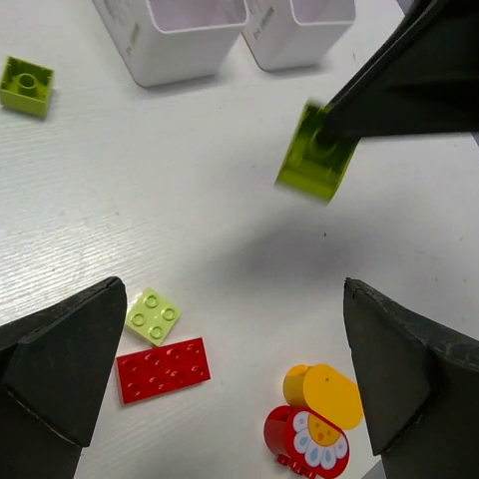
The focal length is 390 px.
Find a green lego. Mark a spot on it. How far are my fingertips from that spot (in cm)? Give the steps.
Where the fingertips would meet: at (232, 287), depth ≈ 14.9 cm
Green lego: at (25, 89), depth ≈ 29.0 cm
Forward = object depth − fingertip depth = 29.0 − 14.9 = 14.1 cm
Right of the fingertips ≈ -16.0 cm
Down from the fingertips ≈ -13.2 cm
Straight-line distance = √(forward² + right² + down²) = √(14.1² + (-16.0)² + (-13.2)²) = 25.1 cm
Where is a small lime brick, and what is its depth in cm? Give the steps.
Location: (153, 314)
Edge pixels: (141, 334), (164, 298)
Size in pixels = √((164 − 141)² + (334 − 298)²) = 43 px
Physical size ≈ 3.0 cm
Distance = focal length × physical size / size in pixels = 390 × 3.0 / 43 = 27.2 cm
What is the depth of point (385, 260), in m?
0.43
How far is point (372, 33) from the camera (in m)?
0.55
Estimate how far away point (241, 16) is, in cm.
34.7
